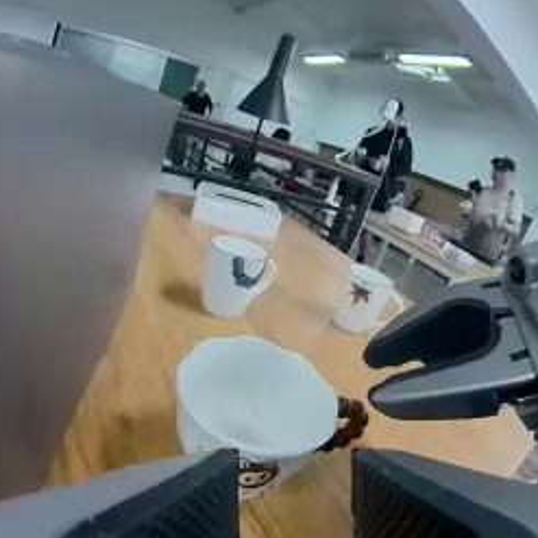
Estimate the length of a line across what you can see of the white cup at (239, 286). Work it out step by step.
Physical size ~ 10.4 cm
Opposite edges: (239, 238), (239, 316)
Size in pixels = 316 - 238 = 78 px
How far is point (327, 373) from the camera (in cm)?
39.9
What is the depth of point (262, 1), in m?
4.063
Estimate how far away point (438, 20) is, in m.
3.134
